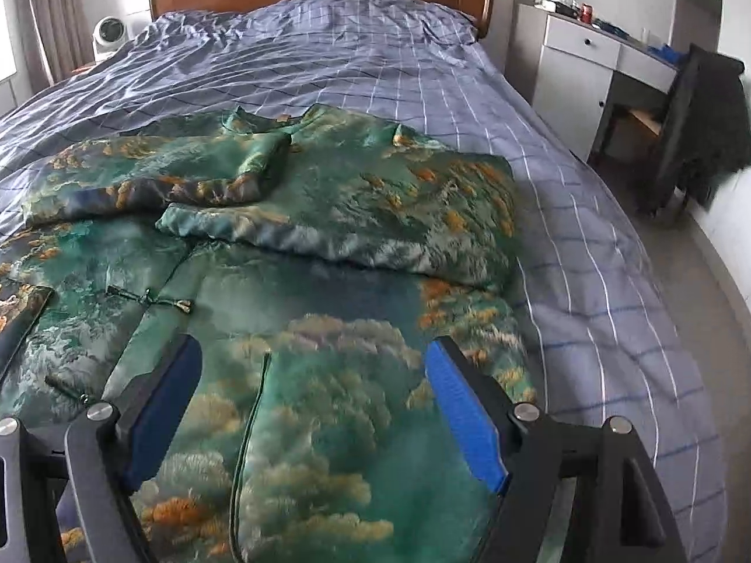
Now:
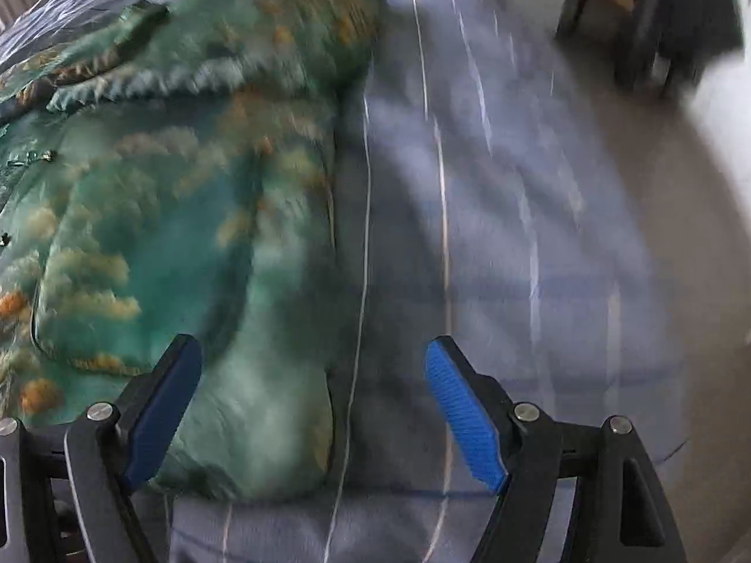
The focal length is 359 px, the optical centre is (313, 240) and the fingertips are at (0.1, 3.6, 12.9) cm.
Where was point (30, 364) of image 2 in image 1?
out of view
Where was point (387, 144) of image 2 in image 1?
[557, 349]
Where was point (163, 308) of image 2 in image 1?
[420, 528]
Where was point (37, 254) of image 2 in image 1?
[219, 458]
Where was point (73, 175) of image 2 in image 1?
[242, 352]
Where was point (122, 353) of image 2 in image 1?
out of view
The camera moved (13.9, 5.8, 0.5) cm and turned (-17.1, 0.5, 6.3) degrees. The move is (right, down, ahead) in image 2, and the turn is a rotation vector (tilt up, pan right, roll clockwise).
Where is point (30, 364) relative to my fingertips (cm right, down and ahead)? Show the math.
In image 1: out of view, so can't triangulate
Depth by eye ≈ 14.7 cm
Right of the camera ≈ -16.1 cm
Down from the camera ≈ 7.0 cm
Offset = (right, down, depth) - fingertips = (-16.1, 7.0, 14.7) - (0.1, 3.6, 12.9) = (-16.2, 3.4, 1.8) cm
Would closing now pinch that exact spot? no
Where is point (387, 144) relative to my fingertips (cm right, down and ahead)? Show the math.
In image 1: (557, 349)
Lens distortion: too large to triangulate
Depth by eye ≈ 22.3 cm
Right of the camera ≈ 4.8 cm
Down from the camera ≈ -6.2 cm
Offset = (right, down, depth) - fingertips = (4.8, -6.2, 22.3) - (0.1, 3.6, 12.9) = (4.7, -9.8, 9.4) cm
Would closing now pinch that exact spot? no
